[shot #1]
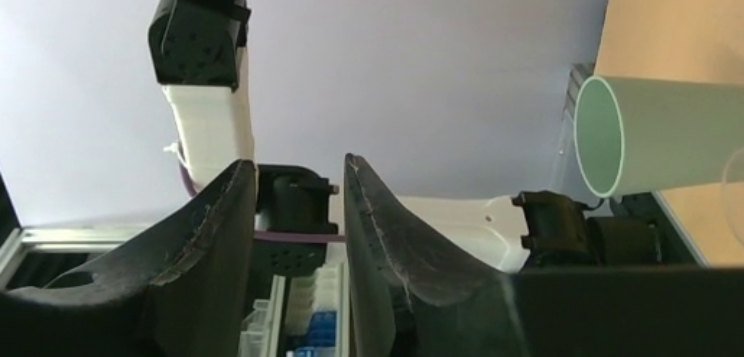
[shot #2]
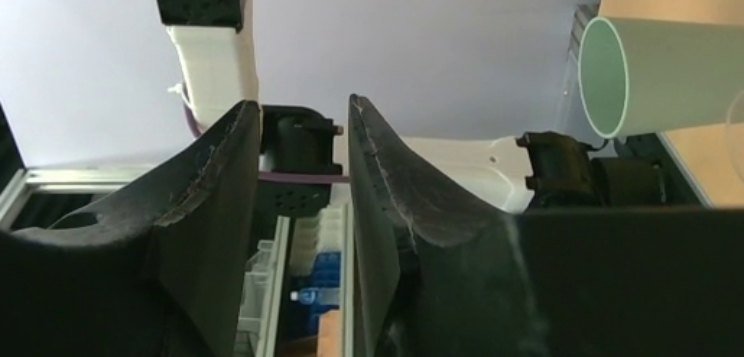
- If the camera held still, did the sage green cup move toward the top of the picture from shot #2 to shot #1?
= no
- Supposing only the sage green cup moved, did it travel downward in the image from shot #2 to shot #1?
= yes
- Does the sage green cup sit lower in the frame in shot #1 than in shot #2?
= yes
